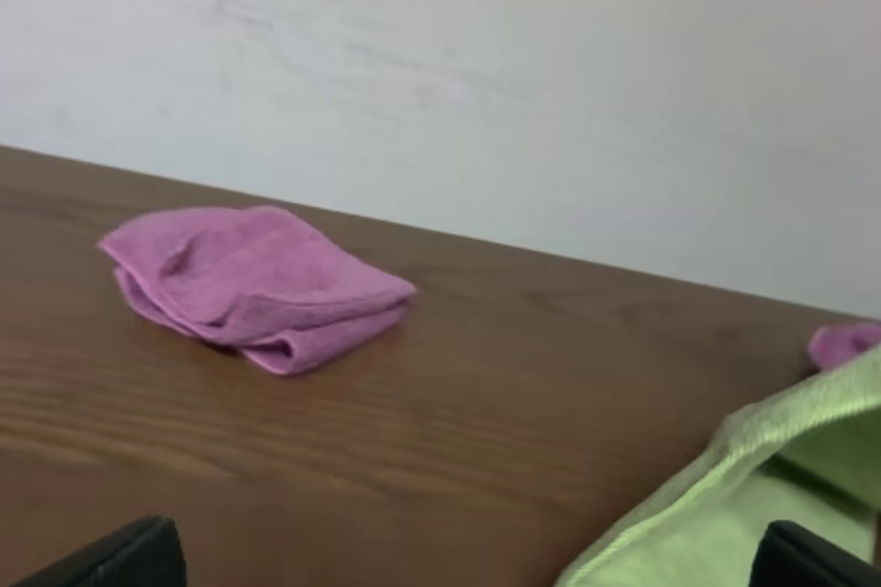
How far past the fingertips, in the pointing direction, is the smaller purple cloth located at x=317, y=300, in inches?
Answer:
About 11.7 inches.
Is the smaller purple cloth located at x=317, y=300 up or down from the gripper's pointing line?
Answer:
It's down.
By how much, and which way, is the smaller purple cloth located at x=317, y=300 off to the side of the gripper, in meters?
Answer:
Looks like 0.092 meters to the left.
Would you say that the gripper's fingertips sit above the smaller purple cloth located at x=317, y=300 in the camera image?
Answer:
No.
